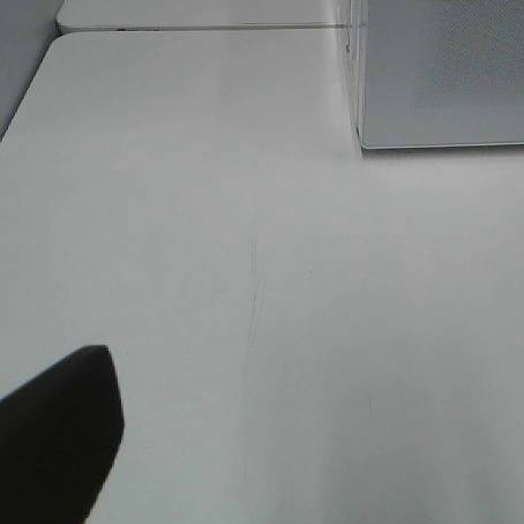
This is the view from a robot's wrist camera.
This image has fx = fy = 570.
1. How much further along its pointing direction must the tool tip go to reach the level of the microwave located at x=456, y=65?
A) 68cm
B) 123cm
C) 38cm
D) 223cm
C
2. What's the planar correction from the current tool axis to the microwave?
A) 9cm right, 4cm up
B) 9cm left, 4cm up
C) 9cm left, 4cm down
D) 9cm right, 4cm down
A
